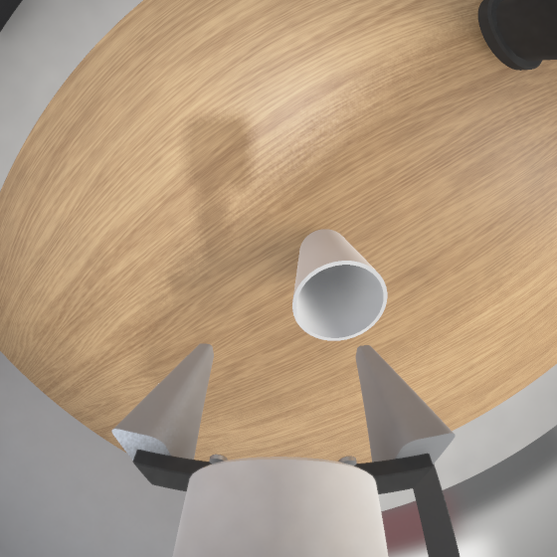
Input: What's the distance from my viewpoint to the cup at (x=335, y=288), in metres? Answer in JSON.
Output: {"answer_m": 0.264}
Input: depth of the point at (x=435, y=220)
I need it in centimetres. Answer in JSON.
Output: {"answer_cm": 25.9}
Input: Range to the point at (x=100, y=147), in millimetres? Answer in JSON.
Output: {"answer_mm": 221}
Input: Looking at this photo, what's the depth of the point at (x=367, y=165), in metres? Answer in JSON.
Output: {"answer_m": 0.235}
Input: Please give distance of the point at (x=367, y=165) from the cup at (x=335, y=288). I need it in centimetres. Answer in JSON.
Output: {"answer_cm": 12.0}
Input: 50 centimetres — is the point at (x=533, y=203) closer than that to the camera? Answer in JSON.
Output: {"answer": true}
